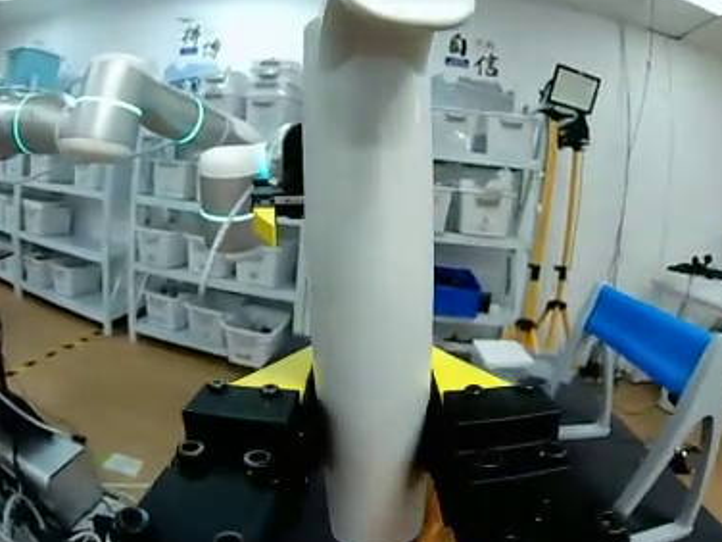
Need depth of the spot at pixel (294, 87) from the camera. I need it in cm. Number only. 205.6
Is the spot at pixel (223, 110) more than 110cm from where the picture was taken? Yep.
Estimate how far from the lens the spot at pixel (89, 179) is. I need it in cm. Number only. 222.5
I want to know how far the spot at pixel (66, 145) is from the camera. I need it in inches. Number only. 20.4
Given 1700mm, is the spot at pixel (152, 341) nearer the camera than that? Nope.
